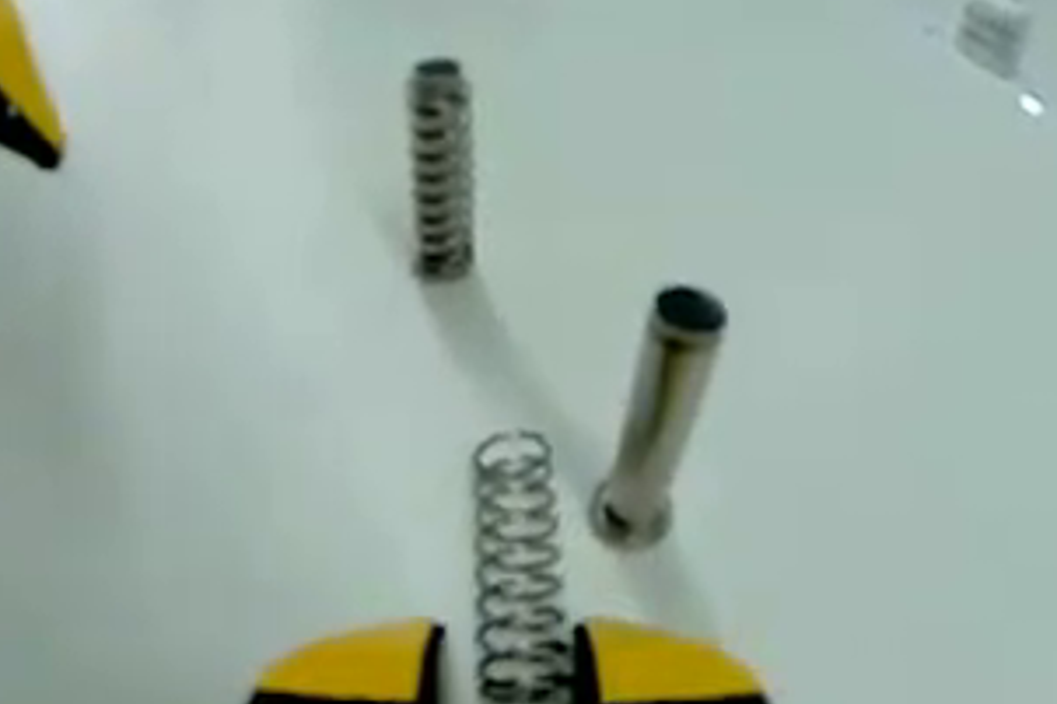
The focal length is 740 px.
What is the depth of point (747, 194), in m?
0.229
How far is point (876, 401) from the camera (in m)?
0.165
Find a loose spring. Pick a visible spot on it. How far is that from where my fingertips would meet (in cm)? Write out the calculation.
Where the fingertips would meet: pixel (533, 618), depth ≈ 12.5 cm
Loose spring: pixel (509, 555), depth ≈ 13.4 cm
Forward = object depth - fingertip depth = 13.4 - 12.5 = 0.9 cm
Right of the fingertips ≈ -0.5 cm
Down from the fingertips ≈ -0.9 cm
Total distance = √(forward² + right² + down²) = √(0.9² + (-0.5)² + (-0.9)²) = 1.4 cm
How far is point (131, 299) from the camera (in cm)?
18.3
